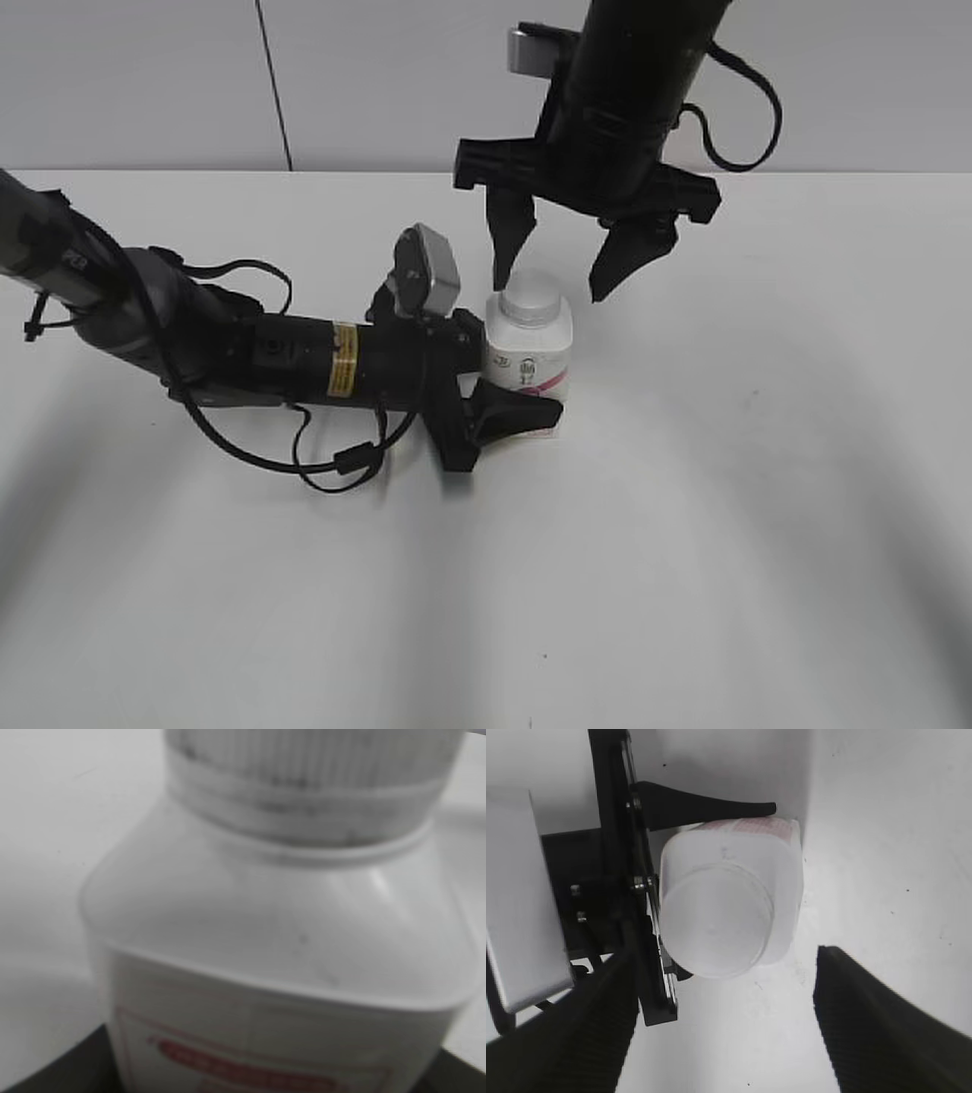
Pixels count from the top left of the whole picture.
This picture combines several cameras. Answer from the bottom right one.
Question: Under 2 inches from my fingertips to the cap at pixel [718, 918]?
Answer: yes

